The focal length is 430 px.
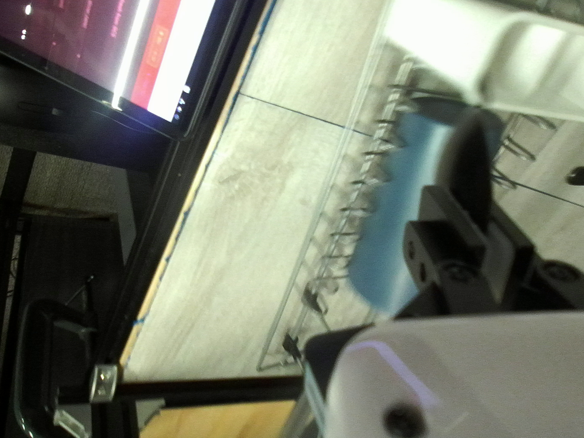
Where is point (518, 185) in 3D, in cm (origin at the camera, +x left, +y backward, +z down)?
(-22.9, -45.3, -3.4)

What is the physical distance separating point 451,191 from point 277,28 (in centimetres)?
16.6

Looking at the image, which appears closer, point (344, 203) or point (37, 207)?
point (344, 203)

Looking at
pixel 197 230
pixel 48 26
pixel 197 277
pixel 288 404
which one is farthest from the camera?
pixel 288 404

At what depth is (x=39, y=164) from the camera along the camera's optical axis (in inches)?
46.18

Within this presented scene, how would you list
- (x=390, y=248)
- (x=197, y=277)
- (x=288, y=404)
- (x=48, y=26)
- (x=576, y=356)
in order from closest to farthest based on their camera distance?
(x=576, y=356) → (x=48, y=26) → (x=390, y=248) → (x=197, y=277) → (x=288, y=404)

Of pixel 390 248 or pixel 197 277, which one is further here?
pixel 197 277

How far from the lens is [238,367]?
1.550 feet

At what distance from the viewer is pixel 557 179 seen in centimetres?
47.2

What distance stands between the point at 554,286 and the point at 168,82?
0.715 ft

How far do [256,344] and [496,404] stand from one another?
16.03 inches

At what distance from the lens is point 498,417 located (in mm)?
69

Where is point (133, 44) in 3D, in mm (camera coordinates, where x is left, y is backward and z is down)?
(90, -245, -99)

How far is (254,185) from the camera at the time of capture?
333 mm

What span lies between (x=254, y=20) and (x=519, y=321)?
0.753 feet

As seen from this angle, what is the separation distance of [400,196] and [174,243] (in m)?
0.174

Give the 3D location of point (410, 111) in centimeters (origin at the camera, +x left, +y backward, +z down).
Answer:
(-7.1, -26.7, -6.5)

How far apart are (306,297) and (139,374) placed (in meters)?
0.179

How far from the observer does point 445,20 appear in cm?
19.4

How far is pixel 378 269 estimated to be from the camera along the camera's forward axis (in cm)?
31.2

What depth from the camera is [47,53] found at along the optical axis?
25.3 centimetres

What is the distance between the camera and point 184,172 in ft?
1.008

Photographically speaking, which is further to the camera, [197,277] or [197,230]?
[197,277]
